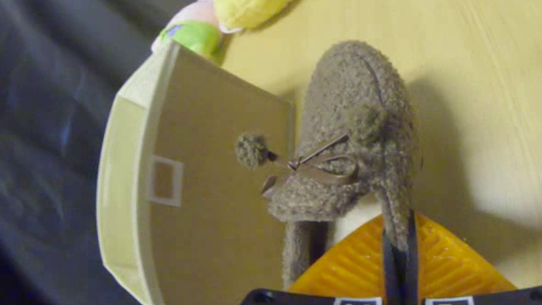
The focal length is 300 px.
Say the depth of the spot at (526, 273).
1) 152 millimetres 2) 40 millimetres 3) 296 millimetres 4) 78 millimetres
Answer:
1
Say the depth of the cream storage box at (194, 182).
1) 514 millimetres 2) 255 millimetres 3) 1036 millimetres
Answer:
2
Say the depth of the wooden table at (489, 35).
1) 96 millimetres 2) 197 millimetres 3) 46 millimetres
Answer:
2
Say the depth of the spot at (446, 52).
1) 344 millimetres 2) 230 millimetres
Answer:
2
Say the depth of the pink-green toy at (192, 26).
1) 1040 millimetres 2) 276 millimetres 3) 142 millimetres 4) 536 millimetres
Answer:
4
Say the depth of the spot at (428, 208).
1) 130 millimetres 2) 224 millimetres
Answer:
2
